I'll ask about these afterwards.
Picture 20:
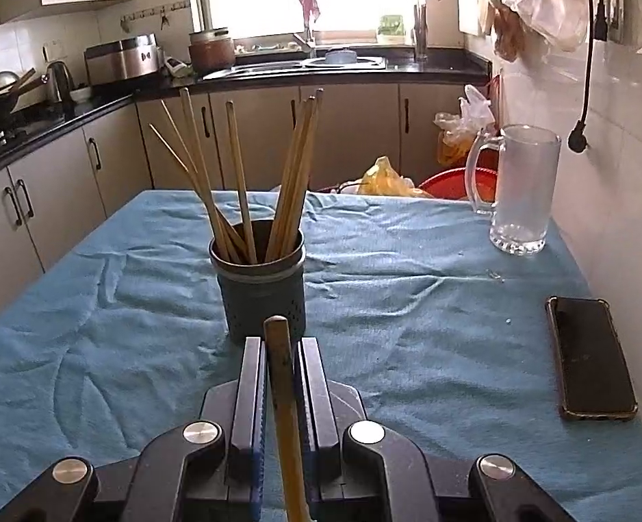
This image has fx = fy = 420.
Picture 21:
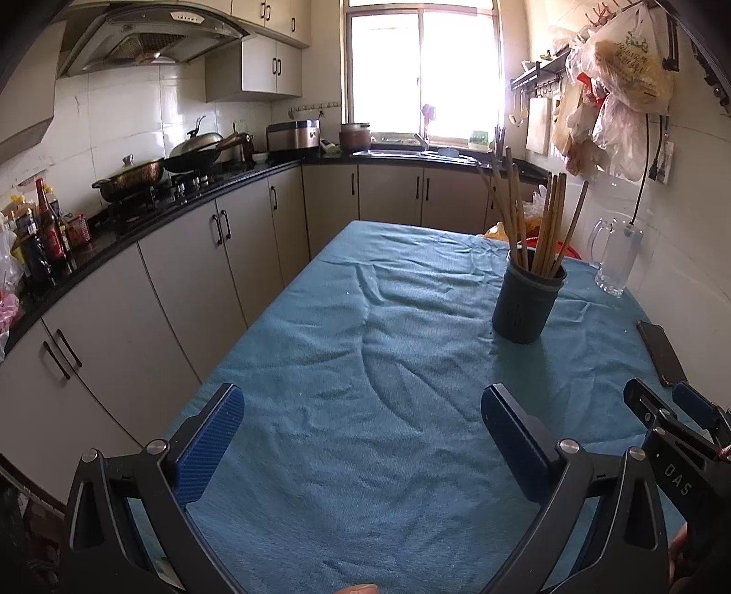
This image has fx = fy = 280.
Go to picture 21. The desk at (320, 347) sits 32 cm from the camera.
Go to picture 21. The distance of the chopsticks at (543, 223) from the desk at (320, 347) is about 33 cm.
